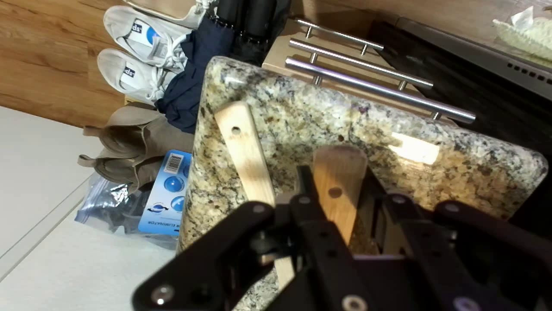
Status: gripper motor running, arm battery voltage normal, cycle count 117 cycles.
(1) Need to know the nearer one: the spot at x=62, y=223 or the spot at x=246, y=151.
Solution: The spot at x=246, y=151.
(2) Do you think the spot at x=121, y=240 or the spot at x=464, y=293 is closer to the camera?
Solution: The spot at x=464, y=293.
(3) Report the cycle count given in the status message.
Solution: 117 cycles
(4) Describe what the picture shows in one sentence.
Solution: A black robotic gripper is over a speckled stone countertop with wooden utensils on it, with shoes, a blue and white package and a wooden floor visible beyond the counter's edge.
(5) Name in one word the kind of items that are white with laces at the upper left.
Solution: Shoes
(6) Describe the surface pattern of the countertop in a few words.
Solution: Speckled beige, brown and grey
